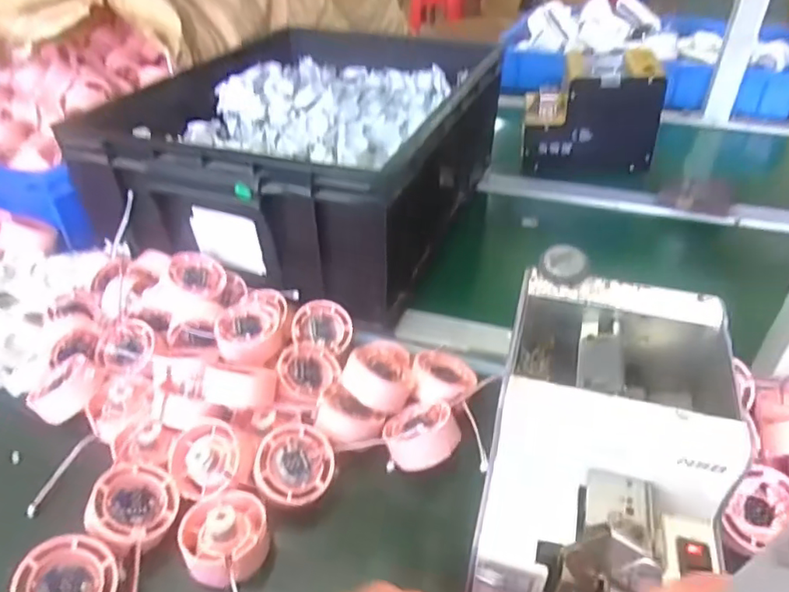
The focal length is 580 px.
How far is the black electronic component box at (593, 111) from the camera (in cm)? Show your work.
Edges: (525, 109), (662, 109)
Physical span ≈ 20.3 cm
Span in the image = 662 - 525 = 137 px
Depth = focal length · physical span / span in the image = 580 · 20.3 / 137 = 85.9 cm
